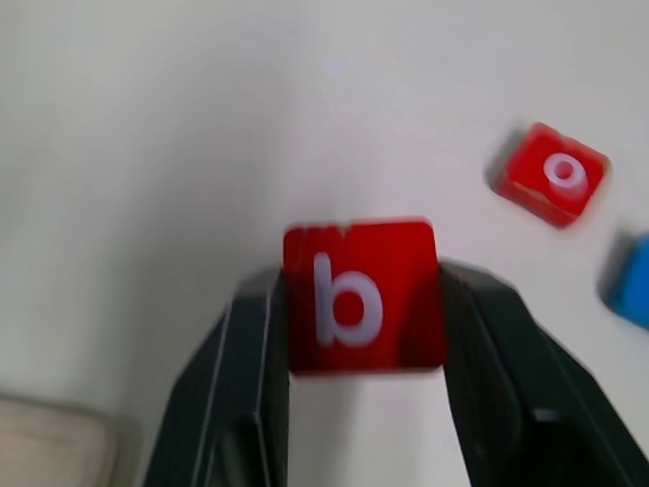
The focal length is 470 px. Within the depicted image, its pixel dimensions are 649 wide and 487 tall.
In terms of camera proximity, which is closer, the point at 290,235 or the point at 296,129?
the point at 290,235

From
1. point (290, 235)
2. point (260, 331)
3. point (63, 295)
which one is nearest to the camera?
point (260, 331)

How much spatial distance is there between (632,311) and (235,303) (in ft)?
0.513

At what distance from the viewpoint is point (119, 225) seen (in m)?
0.179

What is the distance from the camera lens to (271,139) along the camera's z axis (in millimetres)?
201

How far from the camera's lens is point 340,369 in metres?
0.095

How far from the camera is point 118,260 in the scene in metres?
0.172

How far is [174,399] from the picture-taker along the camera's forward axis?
0.064 meters

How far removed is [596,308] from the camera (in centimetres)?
17.9

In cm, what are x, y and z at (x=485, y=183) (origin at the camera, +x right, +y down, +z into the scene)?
(6.7, -2.5, 19.9)

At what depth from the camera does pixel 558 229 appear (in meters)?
0.192

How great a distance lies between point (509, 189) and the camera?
0.191m

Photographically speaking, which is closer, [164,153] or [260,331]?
[260,331]

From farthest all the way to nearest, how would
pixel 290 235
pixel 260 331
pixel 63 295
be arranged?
1. pixel 63 295
2. pixel 290 235
3. pixel 260 331

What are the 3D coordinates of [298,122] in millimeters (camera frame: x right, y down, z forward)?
(-11, -53, 207)

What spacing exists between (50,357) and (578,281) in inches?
7.65

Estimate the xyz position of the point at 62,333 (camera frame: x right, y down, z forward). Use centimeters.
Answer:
(-9.2, 3.2, 15.8)

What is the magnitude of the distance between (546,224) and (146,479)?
18.0cm

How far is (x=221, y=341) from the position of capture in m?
0.070

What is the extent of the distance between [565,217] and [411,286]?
11.6 cm

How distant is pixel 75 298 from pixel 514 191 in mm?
172

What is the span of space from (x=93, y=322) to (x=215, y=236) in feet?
0.175
